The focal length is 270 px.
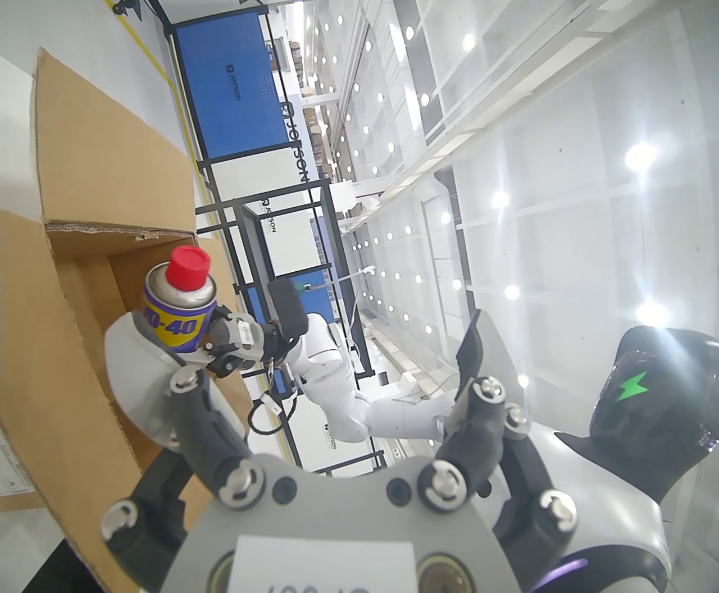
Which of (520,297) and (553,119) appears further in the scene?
(520,297)

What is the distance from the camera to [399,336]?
24.268 feet

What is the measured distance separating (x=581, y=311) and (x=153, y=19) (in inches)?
255.55

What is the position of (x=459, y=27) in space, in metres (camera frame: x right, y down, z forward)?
(1.748, -4.141, 3.754)

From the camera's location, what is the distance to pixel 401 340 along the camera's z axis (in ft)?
24.084

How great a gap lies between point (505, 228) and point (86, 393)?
5653mm

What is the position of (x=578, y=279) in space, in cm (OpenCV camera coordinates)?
(355.3, -32.8, 391.1)

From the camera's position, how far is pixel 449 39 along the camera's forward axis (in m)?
3.979

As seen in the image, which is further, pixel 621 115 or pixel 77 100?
pixel 621 115

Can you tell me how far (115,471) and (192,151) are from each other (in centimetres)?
333.0

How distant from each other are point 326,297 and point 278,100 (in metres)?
2.185

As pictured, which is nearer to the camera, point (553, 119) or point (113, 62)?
point (113, 62)

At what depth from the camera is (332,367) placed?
1.504ft

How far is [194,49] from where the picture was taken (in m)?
2.562

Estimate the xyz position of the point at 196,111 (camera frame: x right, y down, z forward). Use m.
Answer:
(-1.522, -1.973, 2.675)

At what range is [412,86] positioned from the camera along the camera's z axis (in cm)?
487.0

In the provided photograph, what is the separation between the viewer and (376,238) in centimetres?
756.7

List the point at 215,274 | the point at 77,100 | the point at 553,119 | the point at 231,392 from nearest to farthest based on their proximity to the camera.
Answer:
the point at 77,100
the point at 231,392
the point at 215,274
the point at 553,119

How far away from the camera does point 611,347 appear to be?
11.977 ft

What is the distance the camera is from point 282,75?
275.8 cm

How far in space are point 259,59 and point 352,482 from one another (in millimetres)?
3770

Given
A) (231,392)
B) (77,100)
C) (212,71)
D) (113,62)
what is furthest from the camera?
(212,71)

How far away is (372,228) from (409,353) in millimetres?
3560
